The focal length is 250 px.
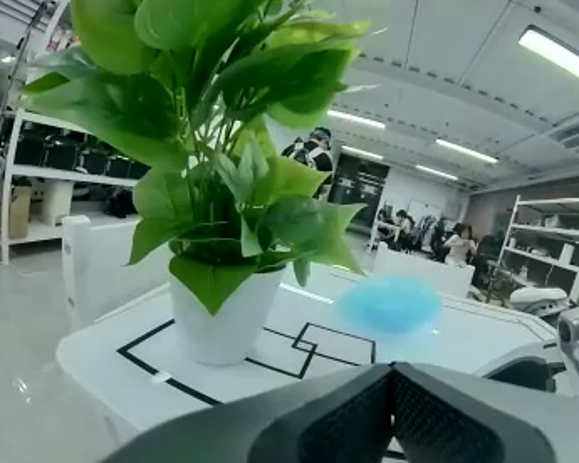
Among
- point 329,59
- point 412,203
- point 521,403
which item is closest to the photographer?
point 521,403

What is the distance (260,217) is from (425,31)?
9.628ft

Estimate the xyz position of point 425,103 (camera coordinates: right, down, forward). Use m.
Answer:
(1.962, -2.064, 3.281)

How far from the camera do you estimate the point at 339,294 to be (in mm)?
469

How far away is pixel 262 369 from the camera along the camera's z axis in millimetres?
236

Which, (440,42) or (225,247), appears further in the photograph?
(440,42)

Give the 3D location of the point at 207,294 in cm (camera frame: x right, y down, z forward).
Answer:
(-4.9, 3.6, 15.4)

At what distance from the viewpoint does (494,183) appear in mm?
3854

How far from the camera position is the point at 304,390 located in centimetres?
8.4

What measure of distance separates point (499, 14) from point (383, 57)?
1622 mm

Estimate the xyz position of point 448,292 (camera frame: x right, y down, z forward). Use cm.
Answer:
(53.2, 21.8, 73.1)

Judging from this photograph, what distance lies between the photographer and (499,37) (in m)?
1.431

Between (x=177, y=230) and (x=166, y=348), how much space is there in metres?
0.120

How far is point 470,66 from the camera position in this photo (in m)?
2.023

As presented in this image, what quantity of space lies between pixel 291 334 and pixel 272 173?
195 millimetres

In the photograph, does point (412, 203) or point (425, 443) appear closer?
point (425, 443)

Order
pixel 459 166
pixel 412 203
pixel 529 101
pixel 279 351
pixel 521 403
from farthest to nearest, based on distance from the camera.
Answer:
pixel 412 203 > pixel 459 166 > pixel 529 101 > pixel 279 351 > pixel 521 403

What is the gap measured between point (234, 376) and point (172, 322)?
10.4 cm

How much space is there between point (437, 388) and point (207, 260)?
167mm

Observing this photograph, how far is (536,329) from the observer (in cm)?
39.2

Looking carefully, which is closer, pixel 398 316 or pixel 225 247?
pixel 225 247

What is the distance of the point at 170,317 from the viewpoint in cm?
29.0

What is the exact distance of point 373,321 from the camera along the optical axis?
0.357 m
